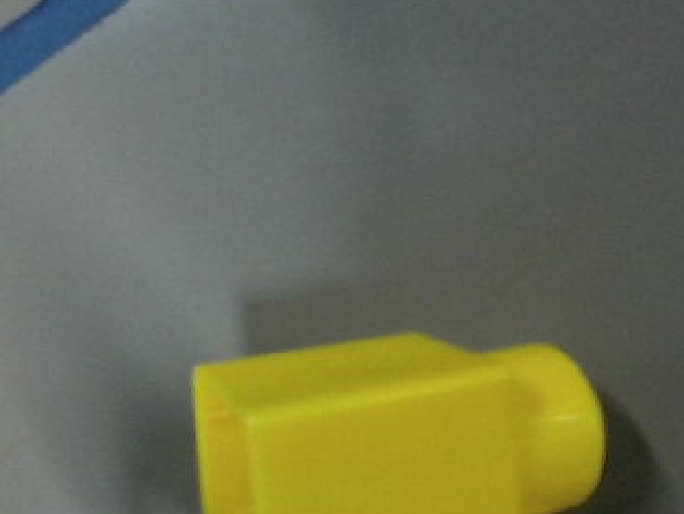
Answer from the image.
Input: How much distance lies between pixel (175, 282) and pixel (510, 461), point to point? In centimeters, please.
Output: about 7.5 cm
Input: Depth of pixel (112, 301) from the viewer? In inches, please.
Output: about 6.6 in
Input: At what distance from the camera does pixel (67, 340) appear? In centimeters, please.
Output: about 17.1 cm
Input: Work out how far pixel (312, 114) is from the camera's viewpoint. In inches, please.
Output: about 6.2 in
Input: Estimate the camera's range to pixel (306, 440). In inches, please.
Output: about 4.4 in
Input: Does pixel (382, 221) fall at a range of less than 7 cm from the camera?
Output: no
